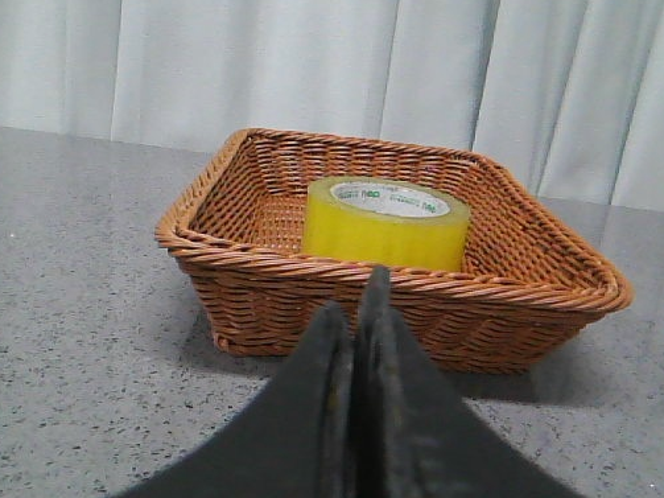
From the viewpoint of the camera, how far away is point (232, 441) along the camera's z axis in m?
0.075

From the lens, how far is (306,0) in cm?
72.7

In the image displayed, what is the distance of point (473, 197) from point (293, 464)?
20.62 inches

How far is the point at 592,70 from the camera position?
0.752 metres

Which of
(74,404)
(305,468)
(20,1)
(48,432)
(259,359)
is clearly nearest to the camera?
(305,468)

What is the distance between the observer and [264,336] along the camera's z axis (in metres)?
0.335

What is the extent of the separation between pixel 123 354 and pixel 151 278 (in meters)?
0.097

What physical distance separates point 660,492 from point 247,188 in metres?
0.360

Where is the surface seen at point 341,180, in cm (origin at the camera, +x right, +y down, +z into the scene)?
(0.7, -5.0, 46.5)

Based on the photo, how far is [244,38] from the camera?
0.746m

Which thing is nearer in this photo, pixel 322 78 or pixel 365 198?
pixel 365 198

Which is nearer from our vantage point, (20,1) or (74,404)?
(74,404)

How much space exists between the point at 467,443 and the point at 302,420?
1.9 cm

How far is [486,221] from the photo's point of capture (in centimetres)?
51.5

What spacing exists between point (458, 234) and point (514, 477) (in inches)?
13.78

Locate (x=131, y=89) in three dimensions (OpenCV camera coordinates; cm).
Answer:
(-23.6, -18.8, 76.7)

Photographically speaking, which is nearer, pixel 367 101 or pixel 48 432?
pixel 48 432

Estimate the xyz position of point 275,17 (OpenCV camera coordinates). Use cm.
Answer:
(-6.6, -26.6, 73.6)

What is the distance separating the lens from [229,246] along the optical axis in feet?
0.996

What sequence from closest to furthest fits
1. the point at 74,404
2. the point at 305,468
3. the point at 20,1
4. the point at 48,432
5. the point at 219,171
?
1. the point at 305,468
2. the point at 48,432
3. the point at 74,404
4. the point at 219,171
5. the point at 20,1

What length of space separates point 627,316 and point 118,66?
606 millimetres

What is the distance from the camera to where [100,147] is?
0.756 metres

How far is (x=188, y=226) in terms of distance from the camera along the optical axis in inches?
13.07
